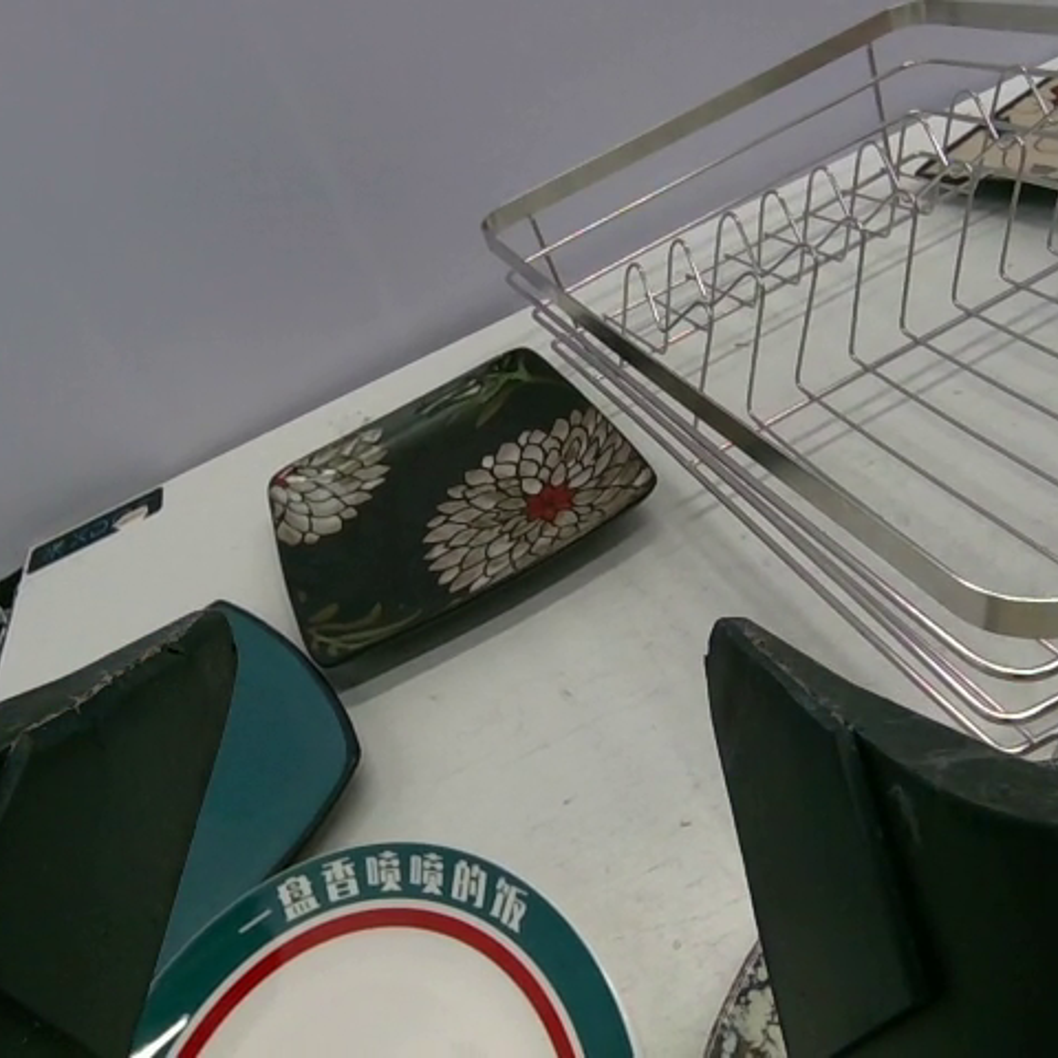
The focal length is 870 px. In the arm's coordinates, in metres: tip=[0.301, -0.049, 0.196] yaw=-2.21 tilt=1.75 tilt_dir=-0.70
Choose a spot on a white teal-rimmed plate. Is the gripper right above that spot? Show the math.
White teal-rimmed plate: at (378, 948)
Going straight down, the gripper lands at: (687, 1039)
Error right in the image ≈ -0.105 m
Error up in the image ≈ 0.039 m
Image right, in the arm's axes = (cos(yaw), sin(yaw)) = (cos(-2.21), sin(-2.21)) = (-0.597, -0.803)
Image up, in the arm's axes = (-sin(yaw), cos(yaw)) = (0.803, -0.597)
Move = error right · image right + error up · image up = -0.105 · (-0.597, -0.803) + 0.039 · (0.803, -0.597) = (0.094, 0.061) m
Target = tip + move = (0.301, -0.049) + (0.094, 0.061) = (0.395, 0.012) m
Length of the move = √(0.094² + 0.061²) = 0.112 m
Lined up (within 0.02 m)? 0.112 ≥ 0.02, so no
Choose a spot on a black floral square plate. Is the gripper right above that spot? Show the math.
Black floral square plate: at (452, 494)
Going straight down, the gripper lands at: (687, 1039)
Error right in the image ≈ -0.085 m
Error up in the image ≈ 0.294 m
Image right, in the arm's axes = (cos(yaw), sin(yaw)) = (cos(-2.21), sin(-2.21)) = (-0.597, -0.803)
Image up, in the arm's axes = (-sin(yaw), cos(yaw)) = (0.803, -0.597)
Move = error right · image right + error up · image up = -0.085 · (-0.597, -0.803) + 0.294 · (0.803, -0.597) = (0.287, -0.107) m
Target = tip + move = (0.301, -0.049) + (0.287, -0.107) = (0.588, -0.156) m
Length of the move = √(0.287² + (-0.107)²) = 0.306 m
Lined up (within 0.02 m)? 0.306 ≥ 0.02, so no
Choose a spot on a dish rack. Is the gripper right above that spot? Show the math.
Dish rack: at (933, 362)
Going straight down, the gripper lands at: (687, 1039)
Error right in the image ≈ 0.180 m
Error up in the image ≈ 0.302 m
Image right, in the arm's axes = (cos(yaw), sin(yaw)) = (cos(-2.21), sin(-2.21)) = (-0.597, -0.803)
Image up, in the arm's axes = (-sin(yaw), cos(yaw)) = (0.803, -0.597)
Move = error right · image right + error up · image up = 0.180 · (-0.597, -0.803) + 0.302 · (0.803, -0.597) = (0.135, -0.325) m
Target = tip + move = (0.301, -0.049) + (0.135, -0.325) = (0.436, -0.374) m
Length of the move = √(0.135² + (-0.325)²) = 0.352 m
Lined up (within 0.02 m)? 0.352 ≥ 0.02, so no
